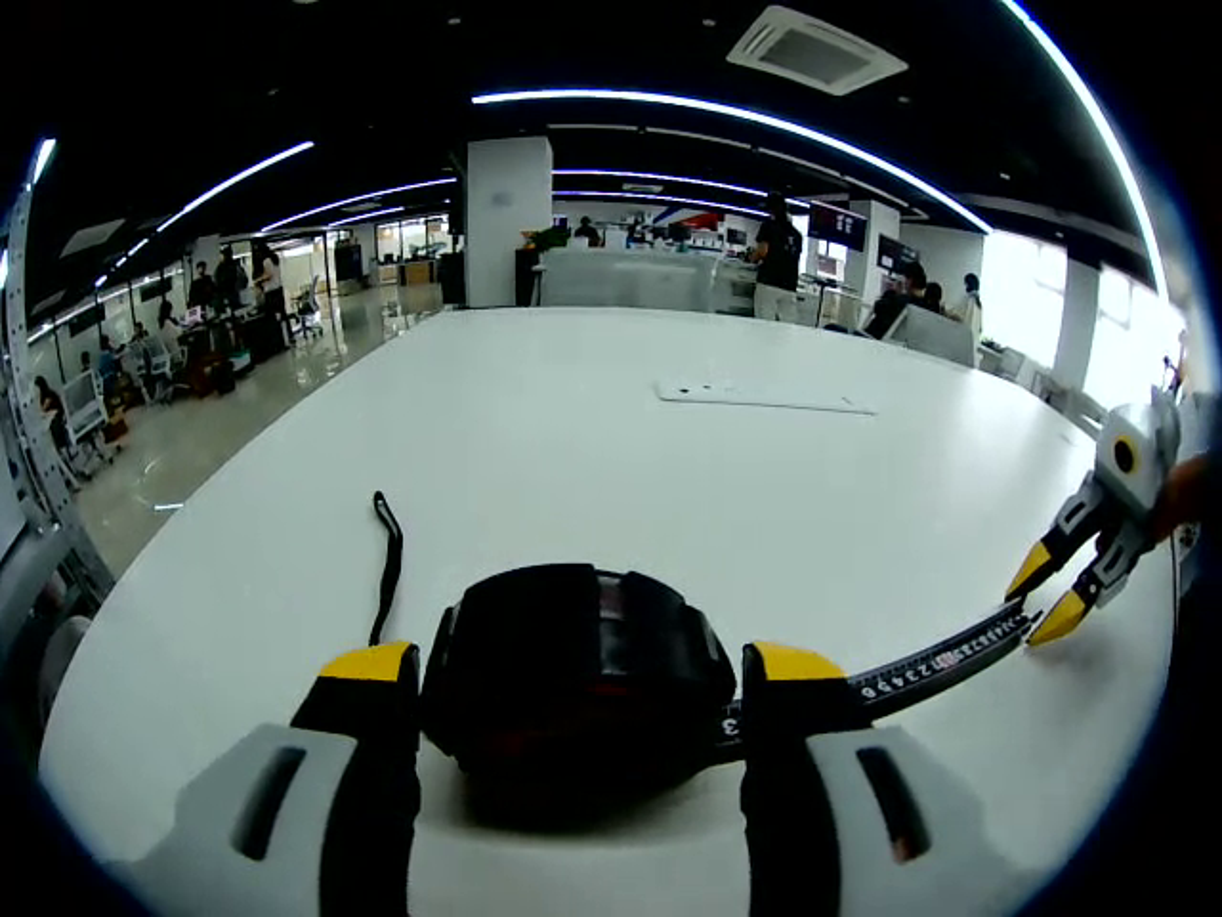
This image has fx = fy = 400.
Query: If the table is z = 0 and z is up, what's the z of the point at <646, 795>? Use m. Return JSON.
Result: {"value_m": 0.000}
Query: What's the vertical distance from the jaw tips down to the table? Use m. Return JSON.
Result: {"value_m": 0.047}
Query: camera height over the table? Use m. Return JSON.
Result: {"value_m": 0.156}
